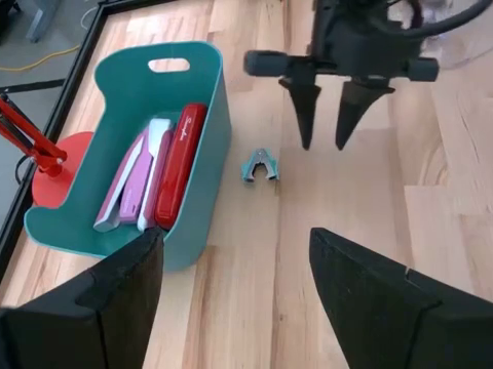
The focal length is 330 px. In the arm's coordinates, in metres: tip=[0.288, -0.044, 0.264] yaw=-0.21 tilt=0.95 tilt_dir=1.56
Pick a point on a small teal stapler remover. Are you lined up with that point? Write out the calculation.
Small teal stapler remover: pixel (262, 157)
Going straight down, the gripper lands at: (292, 349)
Error right in the picture ≈ -0.008 m
Error up in the picture ≈ 0.220 m
Picture right, in the arm's axes = (cos(yaw), sin(yaw)) = (cos(-0.21), sin(-0.21)) = (0.978, -0.208)
Picture up, in the arm's axes = (-sin(yaw), cos(yaw)) = (0.208, 0.978)
Move = error right × picture right + error up × picture up = -0.008 × (0.978, -0.208) + 0.220 × (0.208, 0.978) = (0.038, 0.217) m
Target = tip + move = (0.288, -0.044) + (0.038, 0.217) = (0.326, 0.173) m
Distance to move = √(0.038² + 0.217²) = 0.220 m
Lined up (within 0.02 m)? 0.220 ≥ 0.02, so no
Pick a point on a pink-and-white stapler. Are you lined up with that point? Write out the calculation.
Pink-and-white stapler: pixel (135, 175)
Going straight down, the gripper lands at: (292, 349)
Error right in the picture ≈ -0.176 m
Error up in the picture ≈ 0.210 m
Picture right, in the arm's axes = (cos(yaw), sin(yaw)) = (cos(-0.21), sin(-0.21)) = (0.978, -0.208)
Picture up, in the arm's axes = (-sin(yaw), cos(yaw)) = (0.208, 0.978)
Move = error right × picture right + error up × picture up = -0.176 × (0.978, -0.208) + 0.210 × (0.208, 0.978) = (-0.128, 0.242) m
Target = tip + move = (0.288, -0.044) + (-0.128, 0.242) = (0.160, 0.198) m
Distance to move = √((-0.128)² + 0.242²) = 0.274 m
Lined up (within 0.02 m)? 0.274 ≥ 0.02, so no
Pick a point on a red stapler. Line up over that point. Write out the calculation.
Red stapler: pixel (176, 163)
Going straight down, the gripper lands at: (292, 349)
Error right in the picture ≈ -0.110 m
Error up in the picture ≈ 0.203 m
Picture right, in the arm's axes = (cos(yaw), sin(yaw)) = (cos(-0.21), sin(-0.21)) = (0.978, -0.208)
Picture up, in the arm's axes = (-sin(yaw), cos(yaw)) = (0.208, 0.978)
Move = error right × picture right + error up × picture up = -0.110 × (0.978, -0.208) + 0.203 × (0.208, 0.978) = (-0.065, 0.221) m
Target = tip + move = (0.288, -0.044) + (-0.065, 0.221) = (0.223, 0.177) m
Distance to move = √((-0.065)² + 0.221²) = 0.230 m
Lined up already (within 0.02 m)? 0.230 ≥ 0.02, so no
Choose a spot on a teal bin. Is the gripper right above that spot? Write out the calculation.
Teal bin: pixel (209, 122)
Going straight down, the gripper lands at: (292, 349)
Error right in the picture ≈ -0.051 m
Error up in the picture ≈ 0.200 m
Picture right, in the arm's axes = (cos(yaw), sin(yaw)) = (cos(-0.21), sin(-0.21)) = (0.978, -0.208)
Picture up, in the arm's axes = (-sin(yaw), cos(yaw)) = (0.208, 0.978)
Move = error right × picture right + error up × picture up = -0.051 × (0.978, -0.208) + 0.200 × (0.208, 0.978) = (-0.008, 0.206) m
Target = tip + move = (0.288, -0.044) + (-0.008, 0.206) = (0.280, 0.162) m
Distance to move = √((-0.008)² + 0.206²) = 0.206 m
Lined up (within 0.02 m)? 0.206 ≥ 0.02, so no
